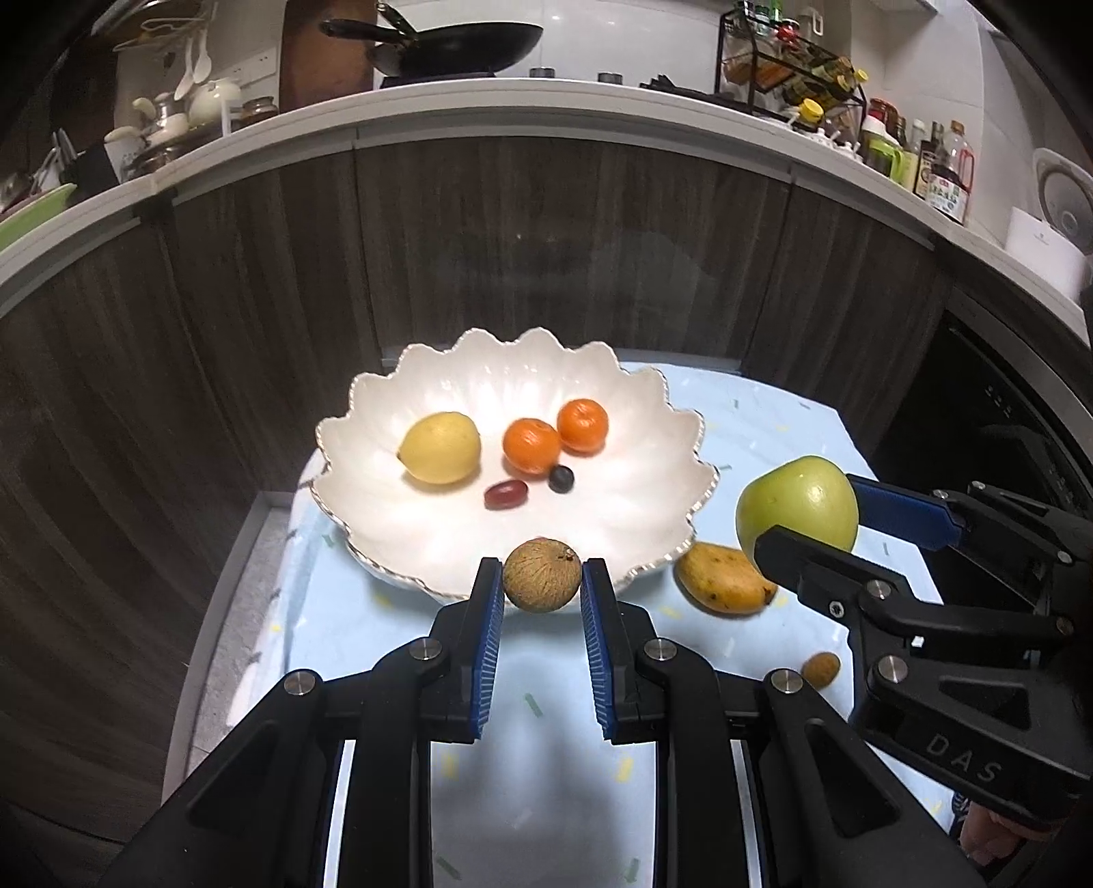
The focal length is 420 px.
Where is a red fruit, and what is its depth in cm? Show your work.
Location: (506, 494)
Edge pixels: (483, 500), (528, 489)
Size in pixels = sqrt((528 - 483)^2 + (500 - 489)^2) = 46 px
Physical size ≈ 3.3 cm
Depth = focal length * physical size / size in pixels = 420 * 3.3 / 46 = 30.1 cm
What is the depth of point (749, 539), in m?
0.132
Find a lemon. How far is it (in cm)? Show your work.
Location: (439, 448)
Edge pixels: (397, 450), (481, 450)
Size in pixels = 481 - 397 = 84 px
Physical size ≈ 6.2 cm
Depth = focal length * physical size / size in pixels = 420 * 6.2 / 84 = 31.0 cm
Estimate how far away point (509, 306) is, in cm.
56.0
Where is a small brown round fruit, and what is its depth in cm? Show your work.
Location: (542, 574)
Edge pixels: (503, 575), (580, 575)
Size in pixels = 580 - 503 = 77 px
Physical size ≈ 2.2 cm
Depth = focal length * physical size / size in pixels = 420 * 2.2 / 77 = 12.0 cm
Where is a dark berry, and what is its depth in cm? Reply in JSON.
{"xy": [561, 479], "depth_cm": 32.1}
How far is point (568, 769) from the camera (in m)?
0.186
